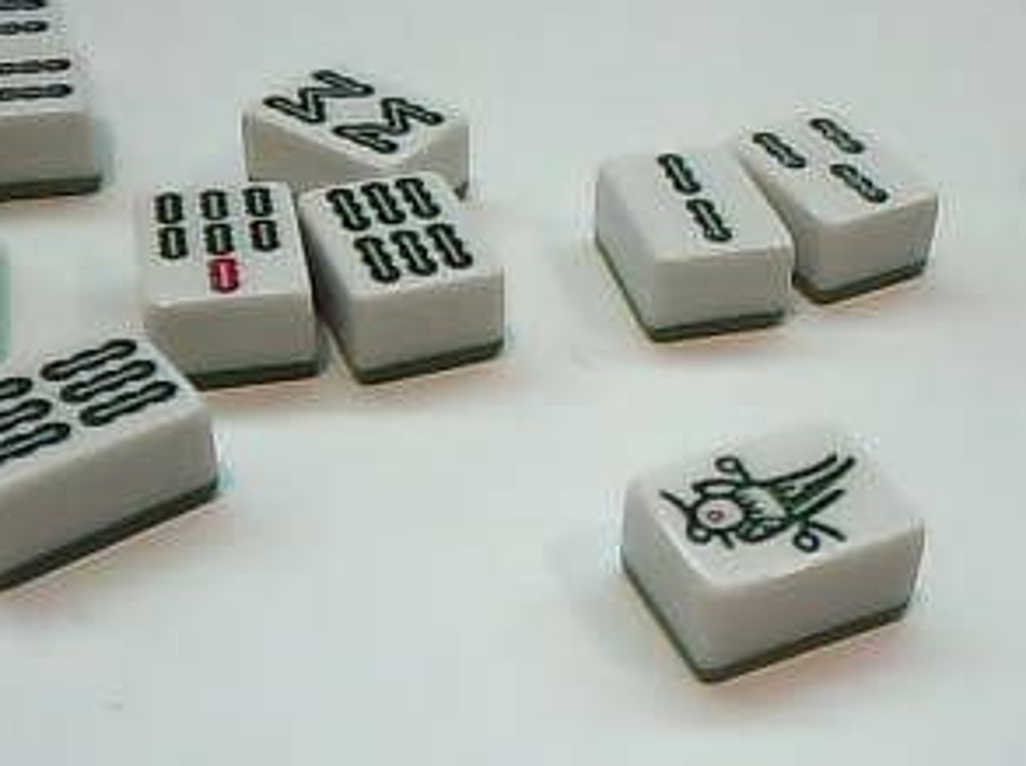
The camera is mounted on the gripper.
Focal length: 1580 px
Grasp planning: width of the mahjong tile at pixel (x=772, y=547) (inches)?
Just about 1.9in.
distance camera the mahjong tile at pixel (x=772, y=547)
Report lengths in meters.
About 0.264m.
